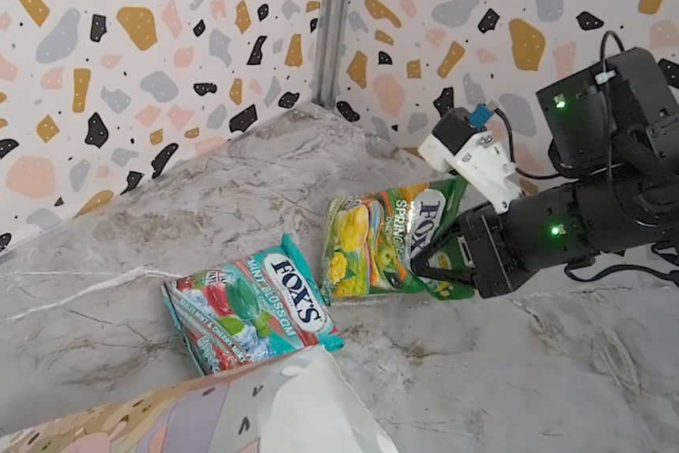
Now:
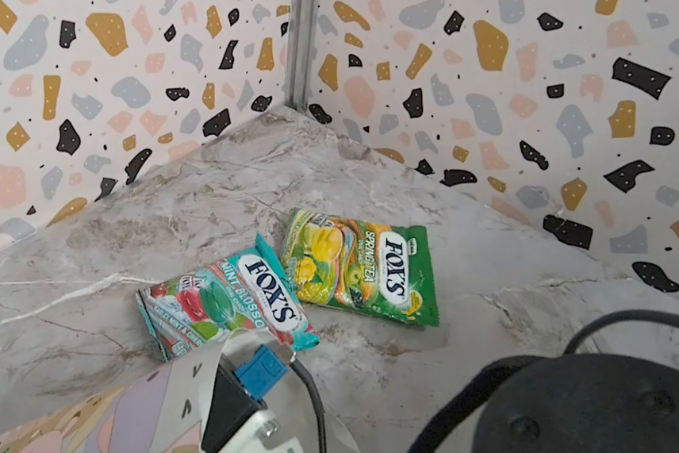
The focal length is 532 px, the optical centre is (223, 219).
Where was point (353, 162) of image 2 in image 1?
[380, 161]
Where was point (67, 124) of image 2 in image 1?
[96, 117]
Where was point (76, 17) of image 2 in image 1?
[107, 11]
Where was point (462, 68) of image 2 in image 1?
[495, 67]
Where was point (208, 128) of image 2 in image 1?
[234, 124]
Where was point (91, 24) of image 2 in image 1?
[122, 18]
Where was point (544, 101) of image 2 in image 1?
hidden
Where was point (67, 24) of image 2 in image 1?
[98, 18]
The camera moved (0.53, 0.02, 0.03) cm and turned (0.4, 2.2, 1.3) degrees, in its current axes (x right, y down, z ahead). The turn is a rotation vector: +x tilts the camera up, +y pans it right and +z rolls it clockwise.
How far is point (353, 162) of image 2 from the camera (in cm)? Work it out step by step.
Same point in image 1: (380, 161)
Lens distortion: small
Without the rotation = (380, 161) rotated by (-0.4, -2.2, -1.3) degrees = (357, 162)
Parallax in x = 357 - 353 = 4 px, too small to triangulate
Depth ~ 74.7 cm
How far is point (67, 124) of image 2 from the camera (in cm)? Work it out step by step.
Same point in image 1: (96, 117)
Lens distortion: small
Without the rotation = (96, 117) rotated by (-0.4, -2.2, -1.3) degrees = (72, 123)
Parallax in x = 72 - 67 = 5 px, too small to triangulate
Depth ~ 63.8 cm
